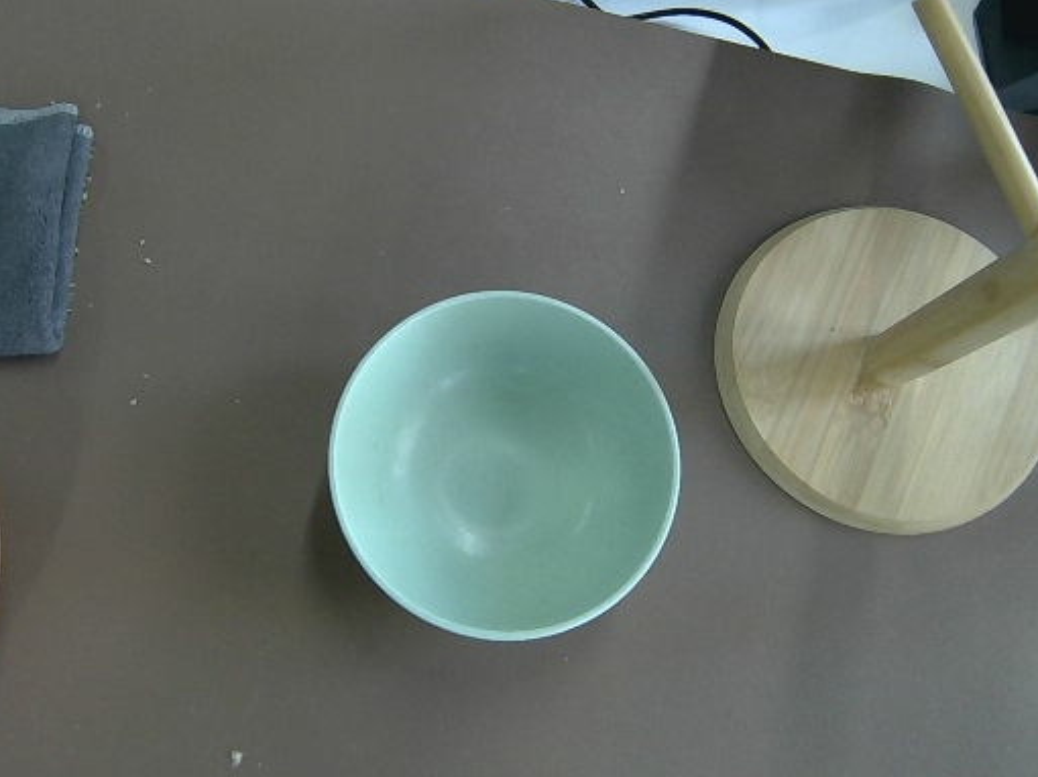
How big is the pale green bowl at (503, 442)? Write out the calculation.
Physical size ≈ 13.3 cm
Opposite edges: (330, 466), (678, 466)
Size in pixels = 678 - 330 = 348 px
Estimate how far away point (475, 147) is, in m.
0.460
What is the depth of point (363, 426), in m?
0.376
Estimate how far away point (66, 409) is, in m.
0.423
